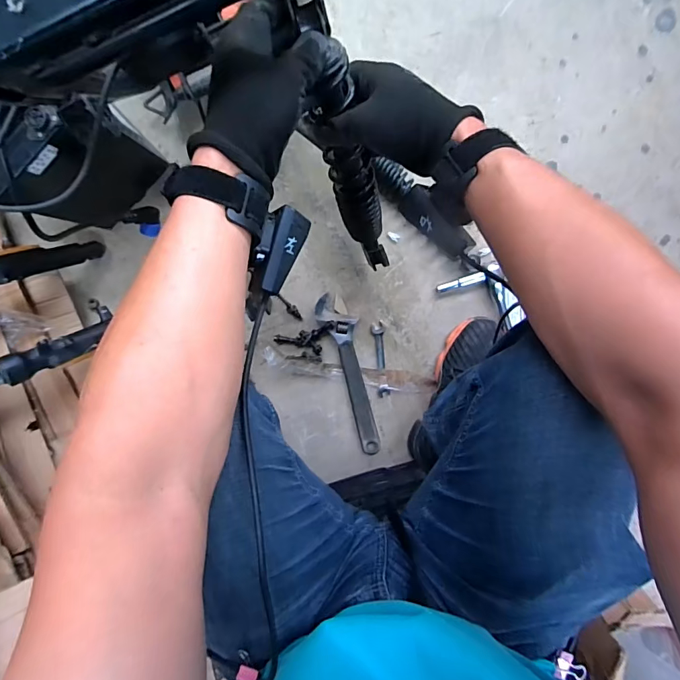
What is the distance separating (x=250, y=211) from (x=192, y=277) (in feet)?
0.211

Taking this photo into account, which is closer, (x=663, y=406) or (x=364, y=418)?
(x=663, y=406)

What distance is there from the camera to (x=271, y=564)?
0.336 meters

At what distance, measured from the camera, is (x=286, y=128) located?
28.4 cm

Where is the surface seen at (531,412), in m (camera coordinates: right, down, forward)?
(0.136, 0.052, 0.289)

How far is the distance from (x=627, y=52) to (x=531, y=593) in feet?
2.664

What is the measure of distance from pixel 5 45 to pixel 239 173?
13.4 centimetres

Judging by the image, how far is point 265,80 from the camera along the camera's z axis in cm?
27.2

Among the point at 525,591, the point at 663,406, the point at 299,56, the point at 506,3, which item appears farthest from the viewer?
the point at 506,3

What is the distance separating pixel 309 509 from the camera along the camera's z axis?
398 mm

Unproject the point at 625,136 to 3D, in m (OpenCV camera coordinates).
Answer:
(0.471, -0.335, 0.671)

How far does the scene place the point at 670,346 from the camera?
0.627ft

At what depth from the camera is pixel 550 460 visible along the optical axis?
0.946ft

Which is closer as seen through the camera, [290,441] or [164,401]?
[164,401]

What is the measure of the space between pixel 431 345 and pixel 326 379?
19.7 cm

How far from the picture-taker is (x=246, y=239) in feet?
0.908

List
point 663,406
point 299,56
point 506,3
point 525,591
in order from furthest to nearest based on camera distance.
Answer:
point 506,3, point 525,591, point 299,56, point 663,406

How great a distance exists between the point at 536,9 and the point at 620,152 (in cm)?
26.5

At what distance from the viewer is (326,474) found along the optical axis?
773mm

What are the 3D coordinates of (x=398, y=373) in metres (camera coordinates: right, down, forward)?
(0.105, 0.061, 0.727)

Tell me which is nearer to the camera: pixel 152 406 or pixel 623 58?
pixel 152 406

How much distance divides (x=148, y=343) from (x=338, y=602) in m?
0.333

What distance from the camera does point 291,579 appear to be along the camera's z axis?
1.190 ft
